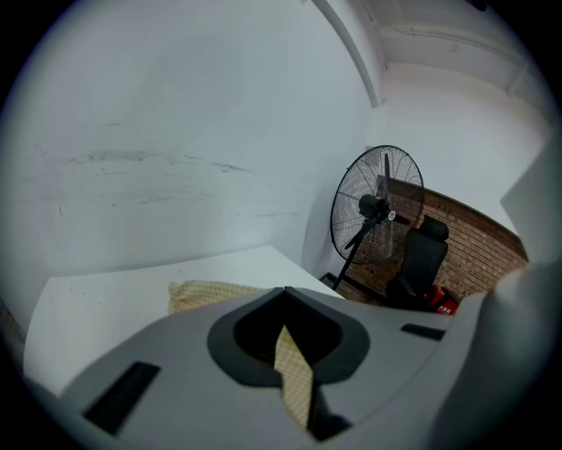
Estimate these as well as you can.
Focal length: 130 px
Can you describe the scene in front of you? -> I'm looking across a white tabletop with a yellowish checked cloth on it, beside a scuffed white wall. Further back there is a large black fan on a stand, a black office chair and a stretch of brown brickwork. Part of my grey and black gripper fills the bottom of the view.
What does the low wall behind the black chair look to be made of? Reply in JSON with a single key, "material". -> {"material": "brick"}
Estimate depth: the spot located at (211, 294). I need it in m. Number only. -> 0.259
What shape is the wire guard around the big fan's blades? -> Round
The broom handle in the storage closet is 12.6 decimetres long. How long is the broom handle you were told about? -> 12.6 decimetres
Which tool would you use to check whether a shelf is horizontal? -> A spirit level
Point (235, 211) is how far from the camera, in m? Number only. -> 0.415
